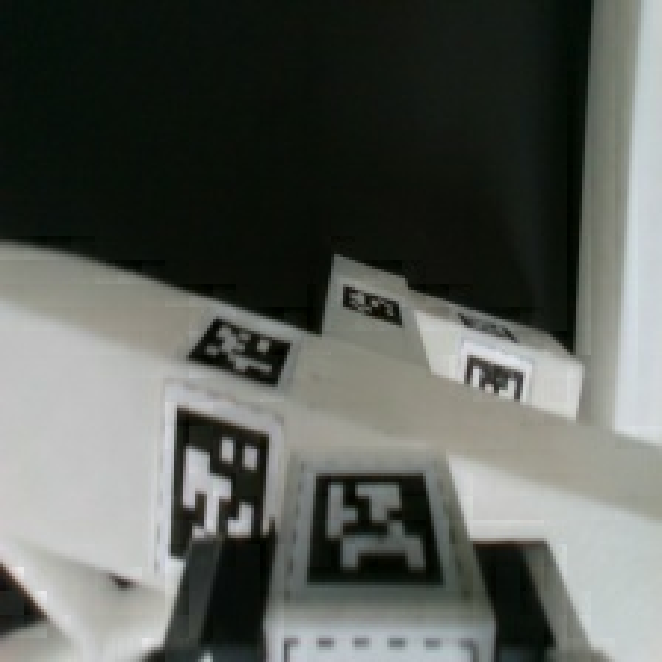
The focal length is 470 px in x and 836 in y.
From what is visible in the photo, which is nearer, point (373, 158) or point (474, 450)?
point (474, 450)

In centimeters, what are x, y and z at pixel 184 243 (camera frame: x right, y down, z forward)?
(-6.4, -2.0, 19.8)

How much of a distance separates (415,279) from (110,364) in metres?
0.136

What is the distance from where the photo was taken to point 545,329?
0.209 metres

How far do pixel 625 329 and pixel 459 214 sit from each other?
0.232ft

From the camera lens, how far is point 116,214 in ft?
0.642

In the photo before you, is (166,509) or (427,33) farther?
(427,33)

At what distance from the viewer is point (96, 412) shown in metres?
0.095

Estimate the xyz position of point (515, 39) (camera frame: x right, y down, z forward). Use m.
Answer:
(0.072, -0.064, 0.188)

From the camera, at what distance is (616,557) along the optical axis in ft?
0.337

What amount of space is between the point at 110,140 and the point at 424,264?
133 mm

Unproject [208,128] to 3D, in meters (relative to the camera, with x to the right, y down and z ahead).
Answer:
(-0.052, -0.046, 0.192)

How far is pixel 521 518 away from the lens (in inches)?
4.02

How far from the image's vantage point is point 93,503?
0.098 metres

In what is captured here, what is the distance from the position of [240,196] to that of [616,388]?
0.533 feet

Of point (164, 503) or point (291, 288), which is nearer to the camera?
point (164, 503)

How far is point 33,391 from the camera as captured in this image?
98 millimetres

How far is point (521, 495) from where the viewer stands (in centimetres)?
10.1

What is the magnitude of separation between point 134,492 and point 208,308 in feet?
0.099

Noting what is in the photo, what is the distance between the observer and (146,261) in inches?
7.81

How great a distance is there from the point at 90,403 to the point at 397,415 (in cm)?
6.4
